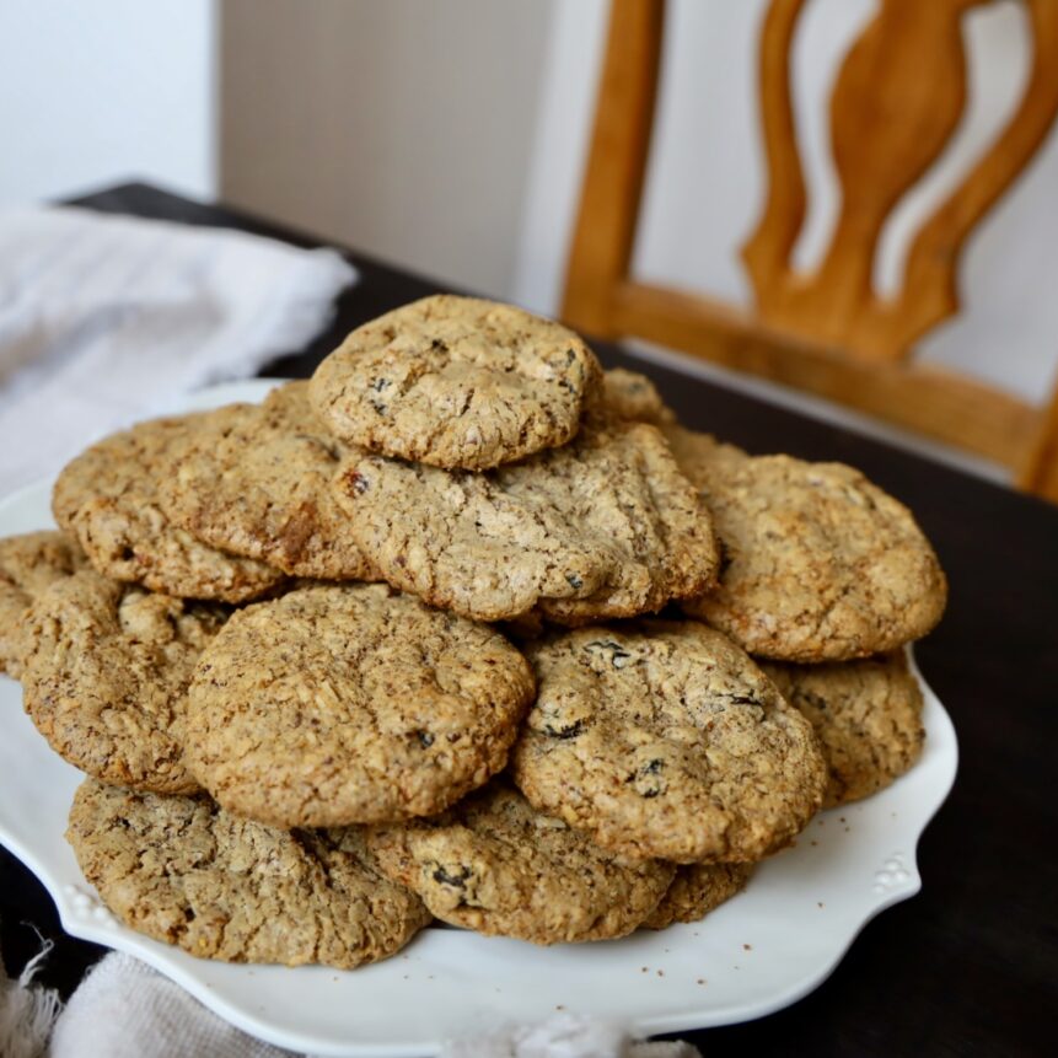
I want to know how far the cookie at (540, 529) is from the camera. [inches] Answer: 16.5
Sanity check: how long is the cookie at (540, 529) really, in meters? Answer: 0.082
